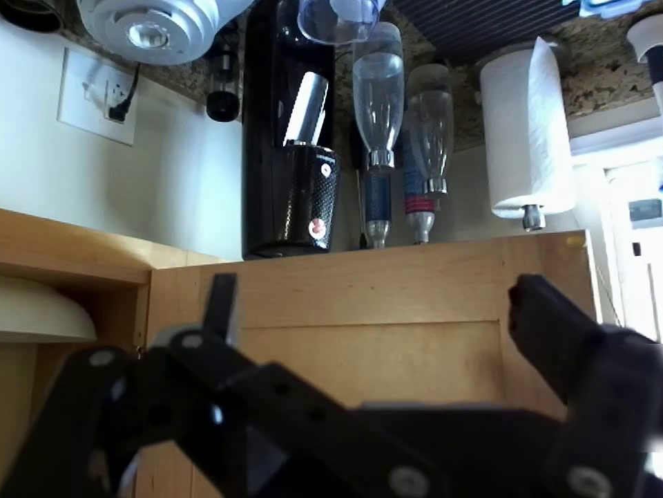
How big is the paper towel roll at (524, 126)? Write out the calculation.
Physical span ≈ 28.6 cm
Endpoints: (517, 51), (533, 204)
Span in pixels = √((533 - 517)² + (204 - 51)²) = 154 px
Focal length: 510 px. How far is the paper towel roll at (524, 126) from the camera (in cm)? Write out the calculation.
Depth = focal length × physical span / span in pixels = 510 × 28.6 / 154 = 94.7 cm
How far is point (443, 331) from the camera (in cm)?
33.5
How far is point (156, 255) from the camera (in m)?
0.488
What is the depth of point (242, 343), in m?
0.400
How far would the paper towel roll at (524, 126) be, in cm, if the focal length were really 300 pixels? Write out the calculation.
Depth = focal length × physical span / span in pixels = 300 × 28.6 / 154 = 55.7 cm
